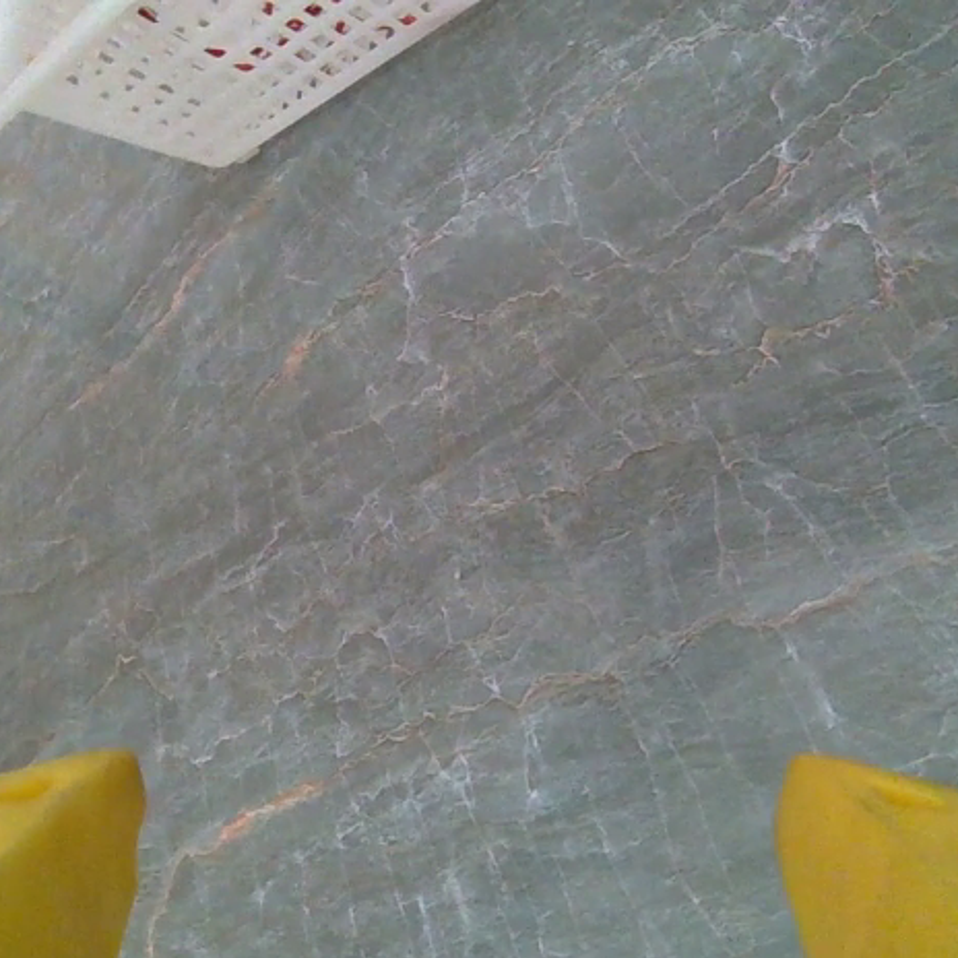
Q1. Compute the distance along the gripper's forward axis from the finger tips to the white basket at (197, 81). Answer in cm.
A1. 29.7 centimetres

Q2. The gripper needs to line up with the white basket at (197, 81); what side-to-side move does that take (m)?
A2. 0.108 metres left

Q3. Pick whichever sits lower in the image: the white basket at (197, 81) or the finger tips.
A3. the finger tips

